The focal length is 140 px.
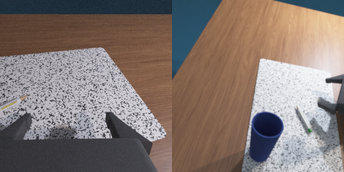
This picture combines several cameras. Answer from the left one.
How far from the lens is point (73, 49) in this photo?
0.33 metres

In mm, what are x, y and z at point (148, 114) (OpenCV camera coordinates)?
(99, 45, 227)

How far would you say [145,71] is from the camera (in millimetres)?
308

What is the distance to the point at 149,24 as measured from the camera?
1.618 ft

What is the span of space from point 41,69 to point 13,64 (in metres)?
0.06

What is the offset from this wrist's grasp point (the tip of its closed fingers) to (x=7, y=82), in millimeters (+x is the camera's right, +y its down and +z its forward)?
(-117, -44, 61)

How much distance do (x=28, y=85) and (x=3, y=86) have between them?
0.135ft

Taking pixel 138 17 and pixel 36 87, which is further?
pixel 138 17

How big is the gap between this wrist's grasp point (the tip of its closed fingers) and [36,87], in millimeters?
97

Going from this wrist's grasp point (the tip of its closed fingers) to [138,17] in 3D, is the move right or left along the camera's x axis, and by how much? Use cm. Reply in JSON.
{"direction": "right", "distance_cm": 21.8}

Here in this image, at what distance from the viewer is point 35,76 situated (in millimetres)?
251

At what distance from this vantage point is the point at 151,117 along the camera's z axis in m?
0.22

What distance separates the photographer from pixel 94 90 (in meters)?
0.25

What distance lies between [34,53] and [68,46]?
8.5cm

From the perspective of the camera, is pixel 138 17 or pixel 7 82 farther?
pixel 138 17

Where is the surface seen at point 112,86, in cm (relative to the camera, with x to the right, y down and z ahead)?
(4.9, 0.1, 25.9)

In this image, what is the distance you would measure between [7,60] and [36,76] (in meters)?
0.08

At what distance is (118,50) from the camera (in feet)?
1.16

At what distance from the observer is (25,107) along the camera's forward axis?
0.667 feet

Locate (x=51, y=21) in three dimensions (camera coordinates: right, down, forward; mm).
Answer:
(-107, -200, 422)

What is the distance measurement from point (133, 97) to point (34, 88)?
6.82 inches

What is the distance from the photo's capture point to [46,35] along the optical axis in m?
0.36

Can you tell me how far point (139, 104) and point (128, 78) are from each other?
0.214 ft
